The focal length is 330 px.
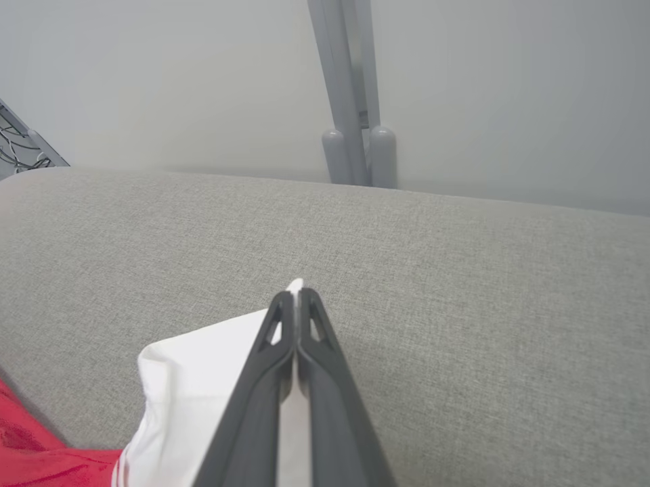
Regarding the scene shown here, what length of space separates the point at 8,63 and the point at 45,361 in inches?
31.69

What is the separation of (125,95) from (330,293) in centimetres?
64.2

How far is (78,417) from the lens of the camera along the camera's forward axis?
17.7cm

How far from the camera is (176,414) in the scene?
5.55 inches

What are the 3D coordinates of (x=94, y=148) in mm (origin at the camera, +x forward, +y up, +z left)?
(813, 255, 615)

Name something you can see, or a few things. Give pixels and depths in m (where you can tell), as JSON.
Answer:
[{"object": "garment", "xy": [184, 392]}, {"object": "grey post", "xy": [349, 88], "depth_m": 0.453}, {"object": "pale wall", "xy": [164, 81], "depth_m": 0.539}, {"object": "worktop", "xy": [502, 304], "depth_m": 0.193}]

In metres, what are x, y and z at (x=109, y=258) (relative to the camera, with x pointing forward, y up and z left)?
(0.266, -0.013, 0.186)

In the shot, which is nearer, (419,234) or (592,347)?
(592,347)

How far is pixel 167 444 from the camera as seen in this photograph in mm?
138

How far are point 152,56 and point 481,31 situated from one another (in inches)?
18.80

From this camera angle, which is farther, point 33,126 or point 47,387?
point 33,126

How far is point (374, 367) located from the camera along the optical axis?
17.6cm

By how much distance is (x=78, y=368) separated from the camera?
0.198m

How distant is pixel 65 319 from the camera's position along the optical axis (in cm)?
22.8

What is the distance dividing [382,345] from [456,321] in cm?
4.3

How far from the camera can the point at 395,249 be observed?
230mm

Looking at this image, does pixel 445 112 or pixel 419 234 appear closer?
pixel 419 234

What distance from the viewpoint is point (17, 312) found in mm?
242
